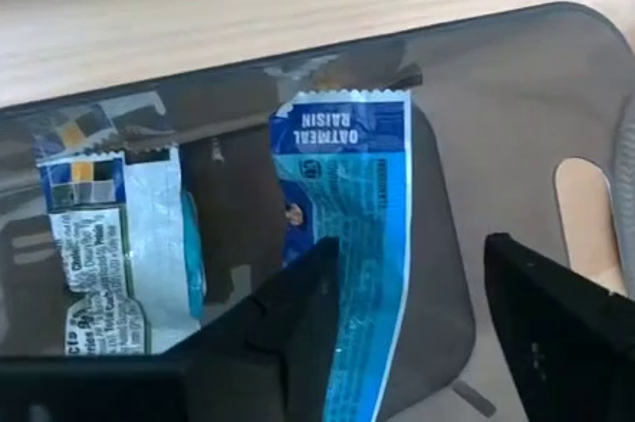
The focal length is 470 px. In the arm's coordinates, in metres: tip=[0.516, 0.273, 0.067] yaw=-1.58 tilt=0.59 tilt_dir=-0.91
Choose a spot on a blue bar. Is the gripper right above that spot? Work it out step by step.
Blue bar: at (351, 228)
Where the gripper would land: (323, 225)
Gap right in the picture ≈ -0.015 m (measured in the arm's xy plane; from this camera angle, the point appears right of the landing spot)
Gap up in the picture ≈ 0.006 m
Picture right, in the arm's axes = (cos(yaw), sin(yaw)) = (cos(-1.58), sin(-1.58)) = (-0.009, -1.000)
Picture up, in the arm's axes = (-sin(yaw), cos(yaw)) = (1.000, -0.009)
Move = gap right · picture right + gap up · picture up = -0.015 · (-0.009, -1.000) + 0.006 · (1.000, -0.009) = (0.006, 0.015) m
Goal = tip + move = (0.516, 0.273) + (0.006, 0.015) = (0.522, 0.288) m
Length of the move = √(0.006² + 0.015²) = 0.016 m
Lined up (within 0.02 m)? 0.016 < 0.02, so yes
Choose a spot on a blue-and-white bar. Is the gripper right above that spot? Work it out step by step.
Blue-and-white bar: at (101, 243)
Where the gripper would land: (323, 225)
Gap right in the picture ≈ -0.065 m
Gap up in the picture ≈ 0.000 m
Picture right, in the arm's axes = (cos(yaw), sin(yaw)) = (cos(-1.58), sin(-1.58)) = (-0.009, -1.000)
Picture up, in the arm's axes = (-sin(yaw), cos(yaw)) = (1.000, -0.009)
Move = gap right · picture right + gap up · picture up = -0.065 · (-0.009, -1.000) + 0.000 · (1.000, -0.009) = (0.001, 0.065) m
Goal = tip + move = (0.516, 0.273) + (0.001, 0.065) = (0.517, 0.338) m
Length of the move = √(0.001² + 0.065²) = 0.065 m
Lined up (within 0.02 m)? 0.065 ≥ 0.02, so no
